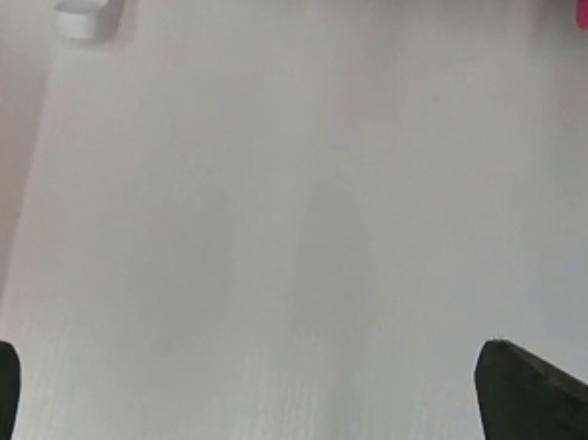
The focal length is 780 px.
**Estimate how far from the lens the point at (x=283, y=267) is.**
41.4 centimetres.

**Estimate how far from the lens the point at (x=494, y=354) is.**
14.2 centimetres.

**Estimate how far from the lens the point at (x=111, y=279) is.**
42.4 centimetres.

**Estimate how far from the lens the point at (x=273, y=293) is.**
41.1 centimetres.

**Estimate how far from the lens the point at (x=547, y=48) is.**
42.4 centimetres.

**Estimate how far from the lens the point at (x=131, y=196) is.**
43.5 centimetres.

